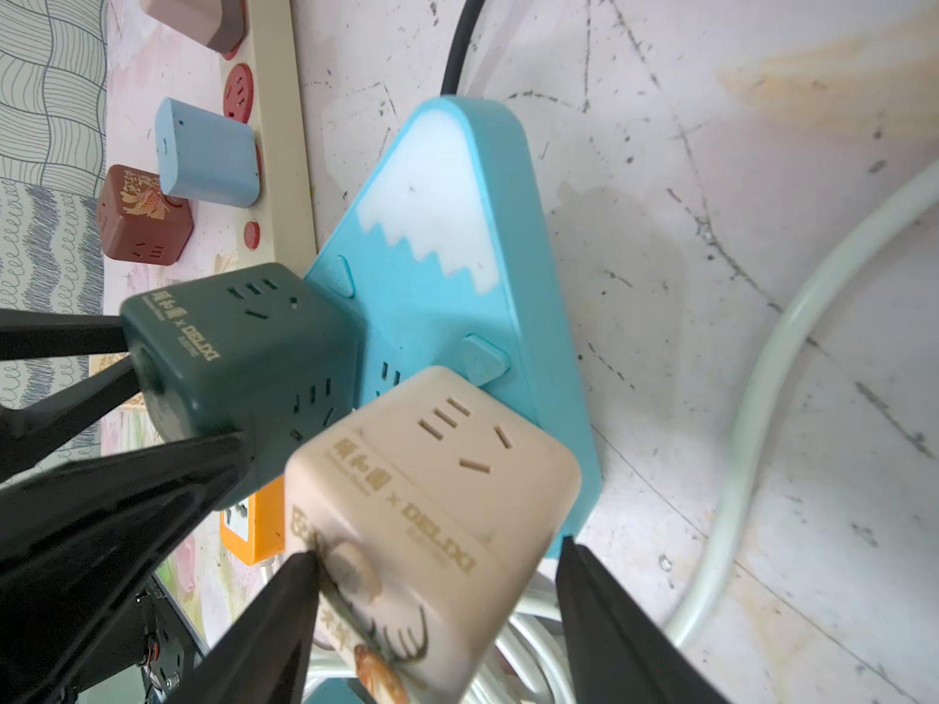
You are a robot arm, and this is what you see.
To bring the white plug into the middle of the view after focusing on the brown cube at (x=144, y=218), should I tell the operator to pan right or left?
right

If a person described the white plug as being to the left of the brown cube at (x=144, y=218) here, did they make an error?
yes

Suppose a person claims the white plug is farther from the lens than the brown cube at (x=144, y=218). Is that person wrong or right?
wrong

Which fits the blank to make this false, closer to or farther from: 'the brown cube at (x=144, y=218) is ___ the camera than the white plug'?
closer to

